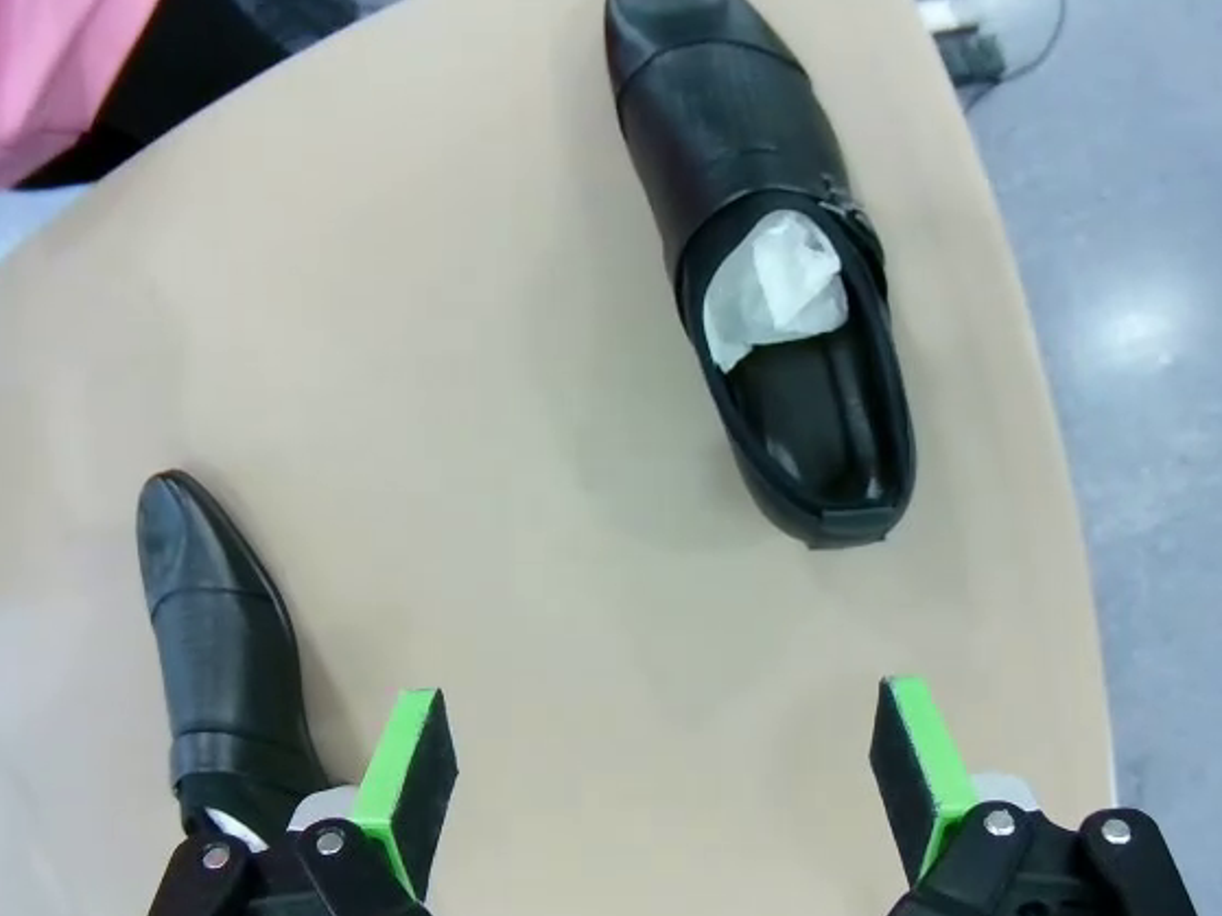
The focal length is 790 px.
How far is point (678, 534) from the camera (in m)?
0.37
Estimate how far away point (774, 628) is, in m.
0.36
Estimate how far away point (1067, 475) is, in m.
0.34
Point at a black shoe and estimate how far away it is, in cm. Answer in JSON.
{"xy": [726, 130], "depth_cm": 27.5}
